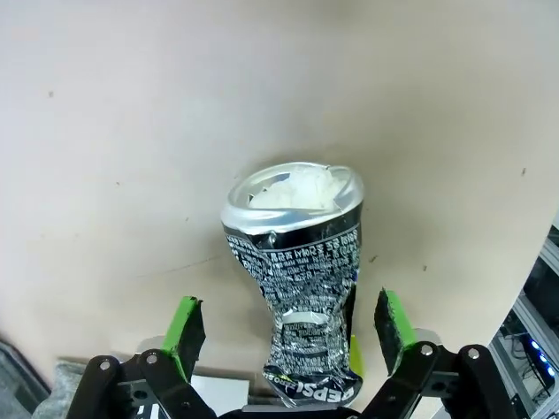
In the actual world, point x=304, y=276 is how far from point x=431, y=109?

9.2 centimeters

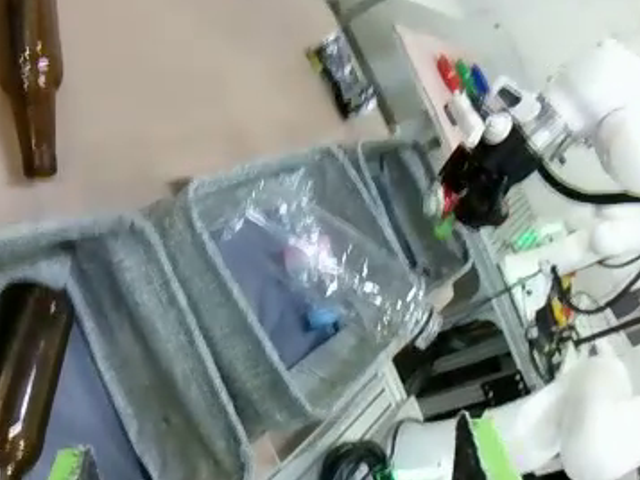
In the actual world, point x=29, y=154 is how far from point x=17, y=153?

2.8 centimeters

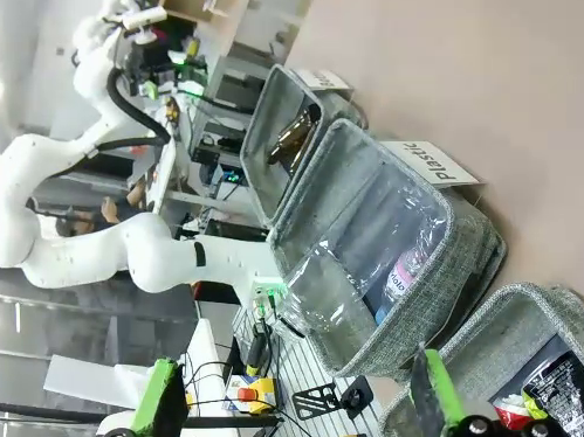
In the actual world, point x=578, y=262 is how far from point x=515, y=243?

7.5 centimeters

